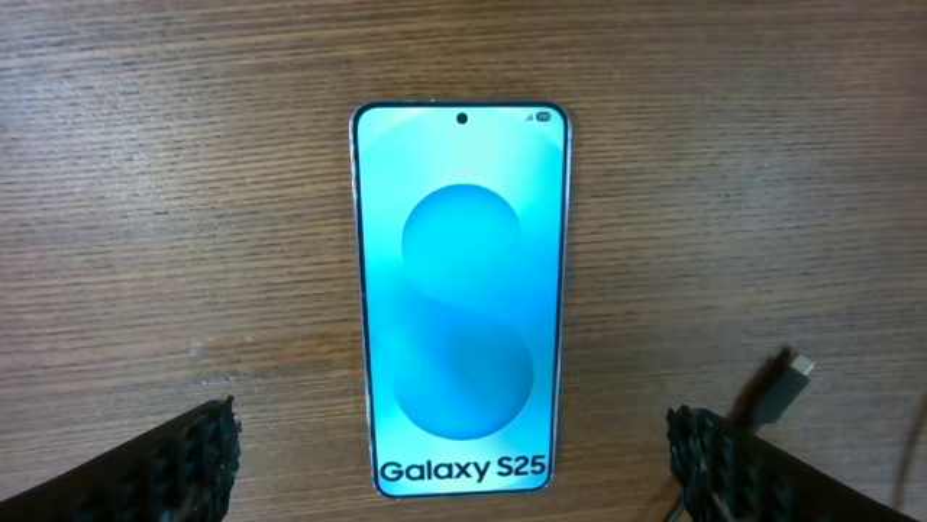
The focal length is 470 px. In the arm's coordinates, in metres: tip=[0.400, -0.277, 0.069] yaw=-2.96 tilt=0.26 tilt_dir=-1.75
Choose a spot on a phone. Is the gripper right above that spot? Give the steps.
Phone: at (461, 164)
Spot straight below the gripper: (442, 317)
Gap right in the picture ≈ 0.005 m
Gap up in the picture ≈ 0.052 m
Picture right, in the arm's axes = (cos(yaw), sin(yaw)) = (cos(-2.96), sin(-2.96)) = (-0.984, -0.181)
Picture up, in the arm's axes = (-sin(yaw), cos(yaw)) = (0.181, -0.984)
Move = gap right × picture right + gap up × picture up = 0.005 × (-0.984, -0.181) + 0.052 × (0.181, -0.984) = (0.004, -0.052) m
Target = tip + move = (0.400, -0.277) + (0.004, -0.052) = (0.404, -0.329) m
Length of the move = √(0.004² + (-0.052)²) = 0.052 m
Lined up (within 0.02 m)? 0.052 ≥ 0.02, so no
